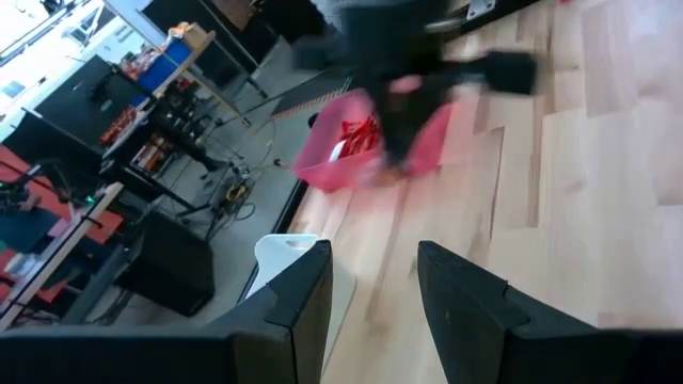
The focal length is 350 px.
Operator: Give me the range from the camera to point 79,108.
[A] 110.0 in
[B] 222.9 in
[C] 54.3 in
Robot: [A] 110.0 in
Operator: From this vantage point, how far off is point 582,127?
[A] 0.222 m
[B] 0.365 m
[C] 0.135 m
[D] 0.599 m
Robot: [B] 0.365 m
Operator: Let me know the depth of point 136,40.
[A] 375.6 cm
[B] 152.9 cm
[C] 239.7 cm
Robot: [A] 375.6 cm
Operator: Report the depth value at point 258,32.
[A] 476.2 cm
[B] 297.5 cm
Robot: [A] 476.2 cm
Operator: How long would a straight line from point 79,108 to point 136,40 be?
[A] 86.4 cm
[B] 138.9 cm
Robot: [B] 138.9 cm
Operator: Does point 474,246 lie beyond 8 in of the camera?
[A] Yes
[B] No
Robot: [A] Yes
